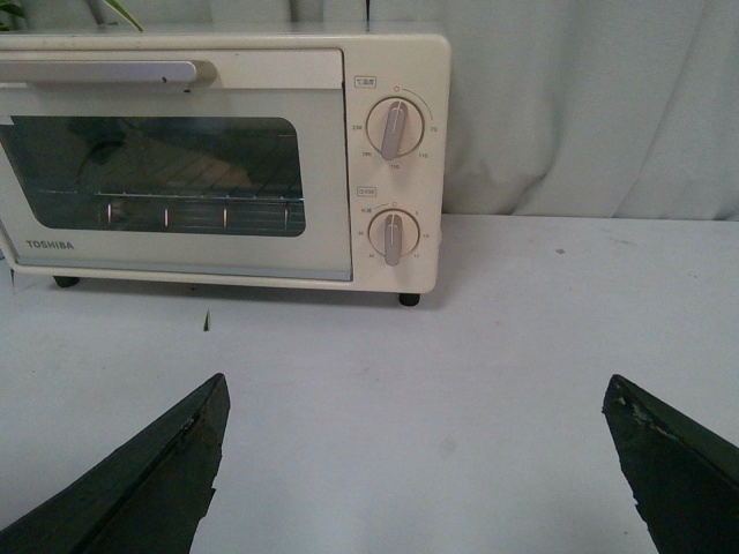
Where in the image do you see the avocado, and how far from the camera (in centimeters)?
no avocado in this image
